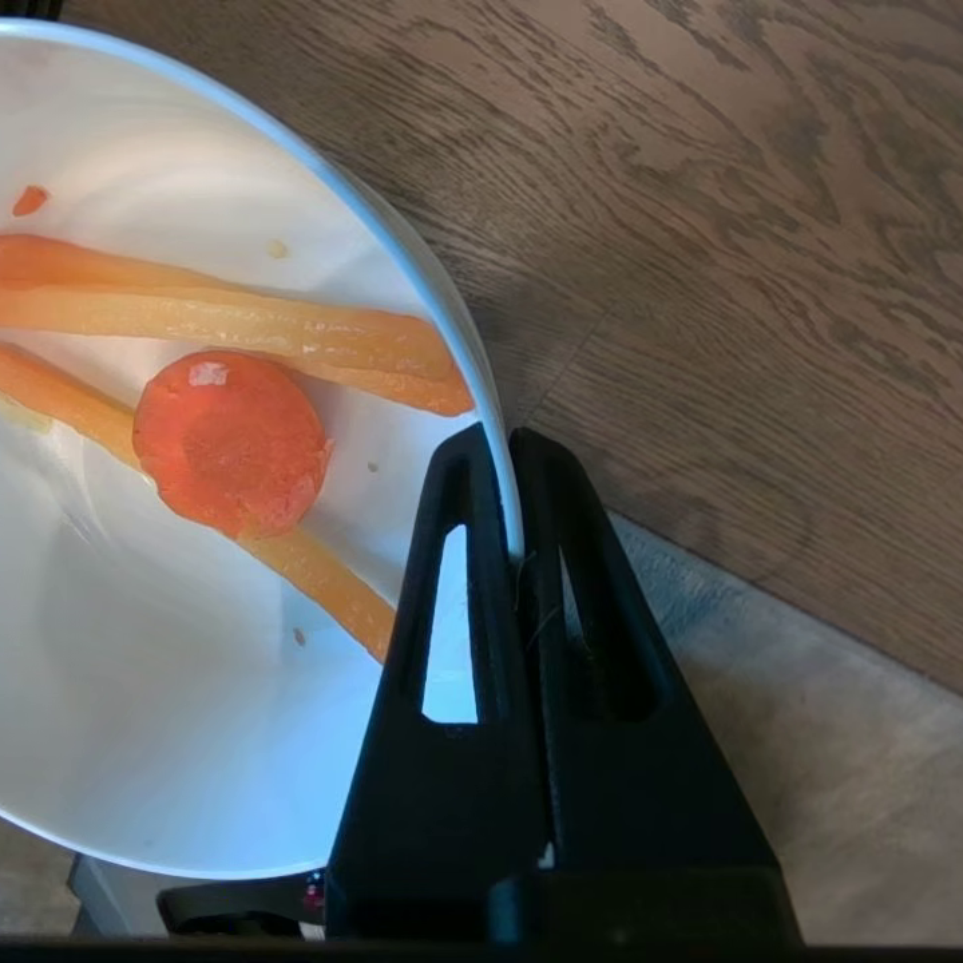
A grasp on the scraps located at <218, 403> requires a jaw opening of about 3.2 centimetres.
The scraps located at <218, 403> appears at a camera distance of 13.5 centimetres.
